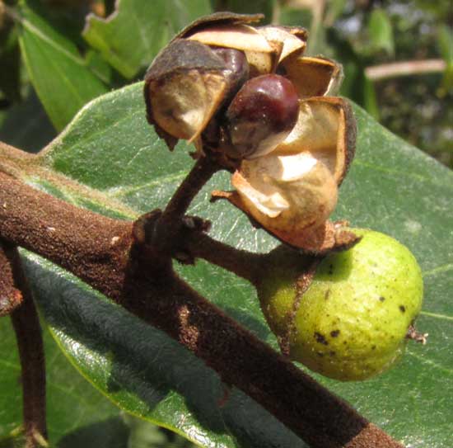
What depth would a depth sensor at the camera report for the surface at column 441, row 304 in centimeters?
13.7

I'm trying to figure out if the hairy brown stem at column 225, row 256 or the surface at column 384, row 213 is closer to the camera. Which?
hairy brown stem at column 225, row 256

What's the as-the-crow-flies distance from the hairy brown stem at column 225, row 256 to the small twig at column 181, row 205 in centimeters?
0.6

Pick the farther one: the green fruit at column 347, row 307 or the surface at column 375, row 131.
surface at column 375, row 131

